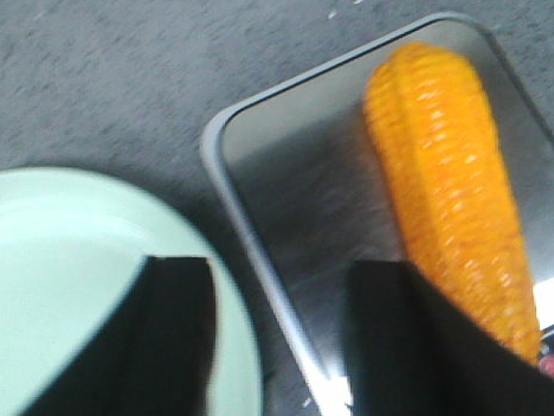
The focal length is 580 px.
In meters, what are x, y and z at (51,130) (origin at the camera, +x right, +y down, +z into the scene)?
(-0.114, -0.039, 0.293)

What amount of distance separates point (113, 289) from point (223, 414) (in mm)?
75

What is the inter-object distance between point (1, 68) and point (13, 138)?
40 millimetres

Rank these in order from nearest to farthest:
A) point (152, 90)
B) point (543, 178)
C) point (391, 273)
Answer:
point (391, 273)
point (543, 178)
point (152, 90)

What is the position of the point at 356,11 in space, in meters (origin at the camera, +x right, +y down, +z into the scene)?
(0.042, -0.103, 0.298)

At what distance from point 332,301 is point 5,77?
202 mm

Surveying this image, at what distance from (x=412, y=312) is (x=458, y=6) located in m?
0.24

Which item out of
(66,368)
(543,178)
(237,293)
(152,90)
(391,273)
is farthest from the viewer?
(152,90)

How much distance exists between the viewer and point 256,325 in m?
0.27

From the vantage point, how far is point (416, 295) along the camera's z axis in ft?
0.34

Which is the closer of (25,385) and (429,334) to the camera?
(429,334)

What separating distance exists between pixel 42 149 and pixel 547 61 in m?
0.26

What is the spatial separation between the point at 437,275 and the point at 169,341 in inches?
5.55

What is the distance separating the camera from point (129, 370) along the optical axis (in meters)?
0.08

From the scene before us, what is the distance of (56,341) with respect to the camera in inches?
10.81

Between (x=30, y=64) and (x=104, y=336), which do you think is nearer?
(x=104, y=336)

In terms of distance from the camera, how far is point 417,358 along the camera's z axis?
0.294ft

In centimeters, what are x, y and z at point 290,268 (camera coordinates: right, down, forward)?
(0.6, 2.7, 26.3)

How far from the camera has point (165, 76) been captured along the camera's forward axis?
29.6 centimetres

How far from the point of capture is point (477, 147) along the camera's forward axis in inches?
8.15

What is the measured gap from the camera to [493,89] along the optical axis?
0.846ft

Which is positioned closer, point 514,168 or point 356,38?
point 514,168

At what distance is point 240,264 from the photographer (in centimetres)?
27.4
